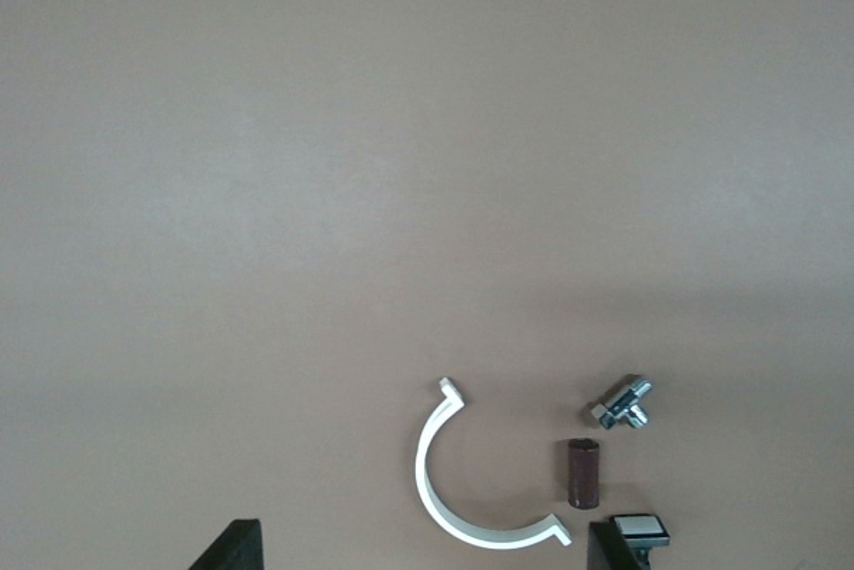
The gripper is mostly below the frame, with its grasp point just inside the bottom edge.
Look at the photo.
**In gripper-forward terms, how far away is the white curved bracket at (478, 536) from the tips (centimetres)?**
Around 35.7 centimetres forward.

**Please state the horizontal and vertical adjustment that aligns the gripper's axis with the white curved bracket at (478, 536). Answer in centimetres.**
It's 2.8 centimetres to the right and 15.6 centimetres down.

